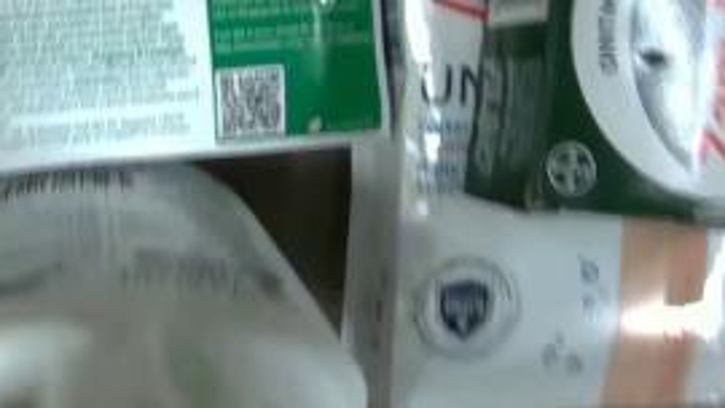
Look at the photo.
The spot at 277,189 has a depth from the camera of 8.2 in.
The distance from the camera to the spot at 234,79 is 6.5 in.
Measured in 3D, the distance from the spot at 355,248 to the spot at 299,189 is 1.3 in.
